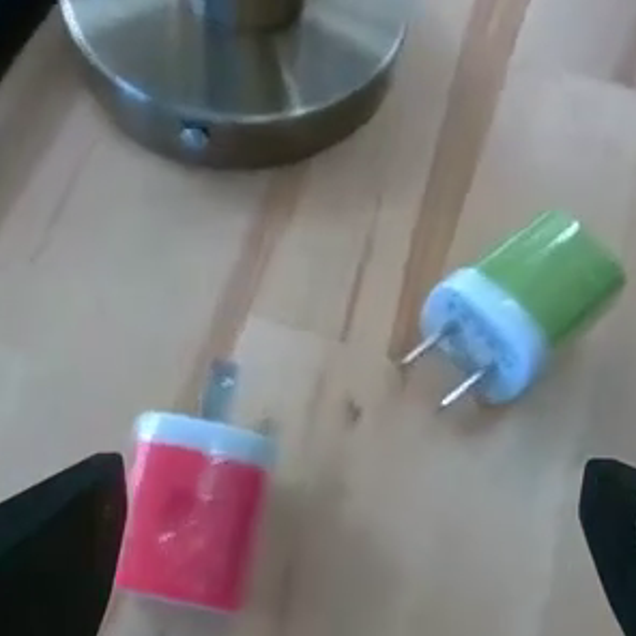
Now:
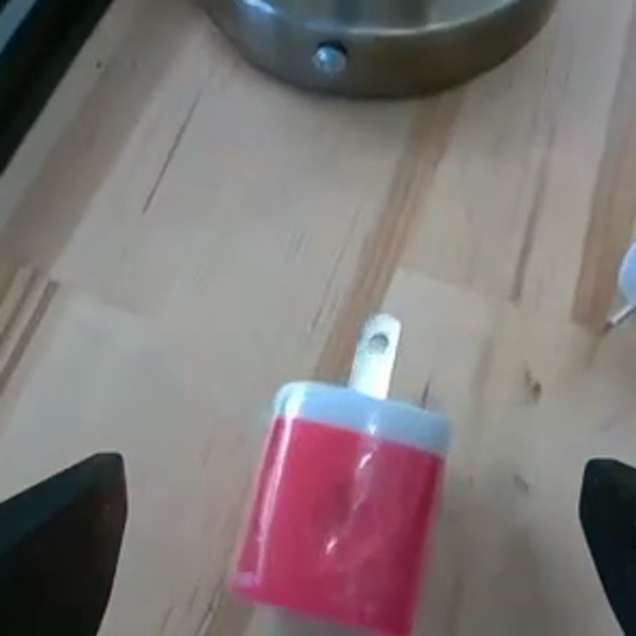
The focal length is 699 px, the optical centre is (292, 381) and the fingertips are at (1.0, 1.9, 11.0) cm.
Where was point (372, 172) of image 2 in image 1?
[230, 231]
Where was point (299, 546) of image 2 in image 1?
[150, 543]
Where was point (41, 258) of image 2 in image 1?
out of view
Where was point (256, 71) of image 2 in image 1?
[133, 142]
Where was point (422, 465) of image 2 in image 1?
[250, 478]
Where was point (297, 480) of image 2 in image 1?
[150, 490]
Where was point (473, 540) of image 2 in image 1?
[306, 536]
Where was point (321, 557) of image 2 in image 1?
[163, 551]
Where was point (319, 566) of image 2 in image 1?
[165, 558]
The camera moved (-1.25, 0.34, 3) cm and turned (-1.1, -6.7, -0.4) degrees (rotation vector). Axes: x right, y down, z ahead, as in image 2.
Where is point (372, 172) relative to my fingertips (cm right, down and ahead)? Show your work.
In image 1: (230, 231)
Lens distortion: small
Without the rotation = (230, 231) rotated by (1.1, 6.7, 0.4) degrees = (313, 217)
Disparity in x = 313 − 372 = -59 px
Pixels from centre = 313 − 292 = 21 px
Depth = (focal length × move right − pixels from centre × move ahead) ÷ disparity = (699 × (-1.25) − 21 × 3) ÷ (-59) = (-873.75 − 63) ÷ (-59) = -936.75 ÷ (-59) = 15.9 cm
Right of the camera = (x − centre x) × depth ÷ focal length = (372 − 292) × 15.9 ÷ 699 = 1.8 cm
Down from the camera = (y − centre y) × depth ÷ focal length = (172 − 381) × 15.9 ÷ 699 = -4.8 cm
From the fingertips = (right, down, depth) − fingertips = (1.8, -4.8, 15.9) − (1.0, 1.9, 11.0) = (0.8, -6.7, 4.9) cm
Between the fingers? no
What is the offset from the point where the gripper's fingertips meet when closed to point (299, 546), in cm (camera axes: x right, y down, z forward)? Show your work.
In image 1: (150, 543)
Lens distortion: small
Without the rotation = (150, 543) rotated by (1.1, 6.7, 0.4) degrees = (233, 526)
Disparity in x = 233 − 299 = -66 px
Pixels from centre = 233 − 292 = -59 px
Depth = (focal length × move right − pixels from centre × move ahead) ÷ disparity = (699 × (-1.25) − (-59) × 3) ÷ (-66) = (-873.75 − (-177)) ÷ (-66) = -696.75 ÷ (-66) = 10.6 cm
Right of the camera = (x − centre x) × depth ÷ focal length = (299 − 292) × 10.6 ÷ 699 = 0.1 cm
Down from the camera = (y − centre y) × depth ÷ focal length = (546 − 381) × 10.6 ÷ 699 = 2.5 cm
From the fingertips = (right, down, depth) − fingertips = (0.1, 2.5, 10.6) − (1.0, 1.9, 11.0) = (-0.9, 0.6, -0.4) cm
Between the fingers? yes
